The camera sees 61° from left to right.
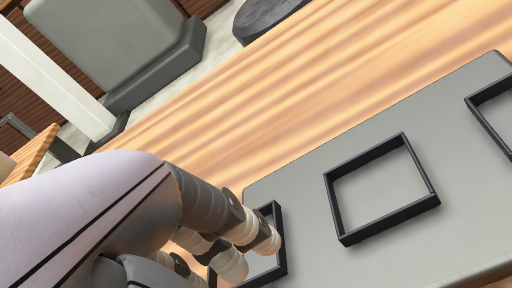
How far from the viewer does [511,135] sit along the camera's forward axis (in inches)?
11.20

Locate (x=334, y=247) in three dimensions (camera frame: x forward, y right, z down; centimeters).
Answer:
(31.2, 5.7, 7.5)

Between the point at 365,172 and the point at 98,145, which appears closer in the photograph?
the point at 365,172

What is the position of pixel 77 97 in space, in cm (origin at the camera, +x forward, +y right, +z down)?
(333.3, -138.1, -36.0)

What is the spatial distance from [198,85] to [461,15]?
44.6cm

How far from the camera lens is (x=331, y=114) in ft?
1.47

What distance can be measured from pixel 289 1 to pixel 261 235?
162.2 centimetres

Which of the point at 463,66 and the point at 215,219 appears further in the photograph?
the point at 463,66

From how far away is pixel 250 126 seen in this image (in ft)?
1.77

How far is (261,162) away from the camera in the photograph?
1.539ft

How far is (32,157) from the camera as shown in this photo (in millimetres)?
1831

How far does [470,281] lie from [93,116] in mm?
3461

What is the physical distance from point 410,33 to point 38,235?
1.515 feet

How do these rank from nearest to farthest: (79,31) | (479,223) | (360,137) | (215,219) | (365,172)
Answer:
(215,219)
(479,223)
(365,172)
(360,137)
(79,31)

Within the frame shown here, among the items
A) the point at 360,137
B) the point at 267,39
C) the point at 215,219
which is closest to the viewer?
the point at 215,219

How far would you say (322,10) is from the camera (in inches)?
25.30

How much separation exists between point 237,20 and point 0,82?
3633mm

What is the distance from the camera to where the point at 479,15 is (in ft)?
1.34

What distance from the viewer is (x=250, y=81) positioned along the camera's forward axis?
63.0cm

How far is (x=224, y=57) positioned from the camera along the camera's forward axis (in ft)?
10.39

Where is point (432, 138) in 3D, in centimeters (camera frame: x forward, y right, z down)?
(32.5, 13.3, -0.4)

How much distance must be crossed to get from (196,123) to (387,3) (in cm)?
31.1
